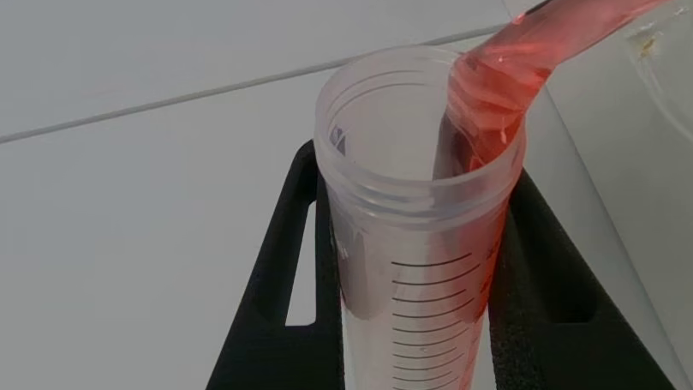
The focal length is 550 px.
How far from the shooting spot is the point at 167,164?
1.217ft

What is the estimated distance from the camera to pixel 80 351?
0.33m

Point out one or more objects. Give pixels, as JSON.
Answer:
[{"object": "test tube", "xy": [415, 231]}]

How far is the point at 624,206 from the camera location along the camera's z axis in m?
0.35

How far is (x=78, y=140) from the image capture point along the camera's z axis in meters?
0.38

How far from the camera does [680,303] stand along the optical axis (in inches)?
12.31

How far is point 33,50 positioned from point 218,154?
171 millimetres

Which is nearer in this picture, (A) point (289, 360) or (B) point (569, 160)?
(A) point (289, 360)

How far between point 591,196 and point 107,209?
312 millimetres

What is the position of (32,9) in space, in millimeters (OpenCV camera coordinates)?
(-243, -144, 427)

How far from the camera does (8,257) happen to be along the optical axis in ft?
1.15

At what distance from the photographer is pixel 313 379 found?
0.07 meters

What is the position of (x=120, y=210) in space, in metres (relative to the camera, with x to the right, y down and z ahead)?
(-0.145, 0.010, 0.360)

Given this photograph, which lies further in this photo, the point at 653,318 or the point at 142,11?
the point at 142,11

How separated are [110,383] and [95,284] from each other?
0.06 metres

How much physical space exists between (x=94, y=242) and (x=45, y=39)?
0.564 ft

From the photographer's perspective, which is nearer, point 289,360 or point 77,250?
point 289,360

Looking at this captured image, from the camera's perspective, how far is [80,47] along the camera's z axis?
41.1 centimetres
